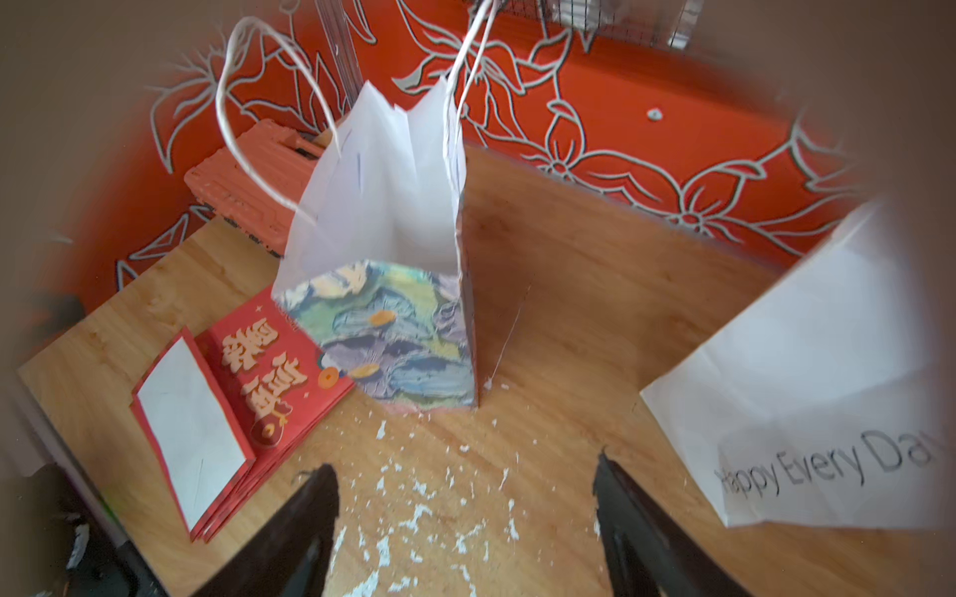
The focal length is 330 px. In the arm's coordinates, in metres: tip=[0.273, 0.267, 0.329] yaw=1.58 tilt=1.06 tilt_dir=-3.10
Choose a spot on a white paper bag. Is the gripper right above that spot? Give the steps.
White paper bag: pixel (807, 393)
Going straight down, the gripper lands at: (482, 519)
Offset right in the picture: about 0.239 m
Offset up in the picture: about 0.070 m
Picture right, in the arm's axes = (cos(yaw), sin(yaw)) = (cos(1.58), sin(1.58)) = (-0.009, 1.000)
Picture up, in the arm's axes = (-sin(yaw), cos(yaw)) = (-1.000, -0.009)
Move = offset right * picture right + offset up * picture up = 0.239 * (-0.009, 1.000) + 0.070 * (-1.000, -0.009) = (-0.072, 0.238) m
Target = tip + move = (0.273, 0.267) + (-0.072, 0.238) = (0.201, 0.505) m
Length of the move = sqrt((-0.072)^2 + 0.238^2) = 0.249 m
Lined up (within 0.02 m)? 0.249 >= 0.02, so no
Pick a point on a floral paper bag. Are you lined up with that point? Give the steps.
Floral paper bag: pixel (394, 289)
Going straight down, the gripper lands at: (482, 519)
Offset right in the picture: about -0.052 m
Offset up in the picture: about 0.107 m
Picture right, in the arm's axes = (cos(yaw), sin(yaw)) = (cos(1.58), sin(1.58)) = (-0.009, 1.000)
Picture up, in the arm's axes = (-sin(yaw), cos(yaw)) = (-1.000, -0.009)
Move = offset right * picture right + offset up * picture up = -0.052 * (-0.009, 1.000) + 0.107 * (-1.000, -0.009) = (-0.107, -0.053) m
Target = tip + move = (0.273, 0.267) + (-0.107, -0.053) = (0.166, 0.214) m
Length of the move = sqrt((-0.107)^2 + (-0.053)^2) = 0.119 m
Lined up (within 0.02 m)? 0.119 >= 0.02, so no
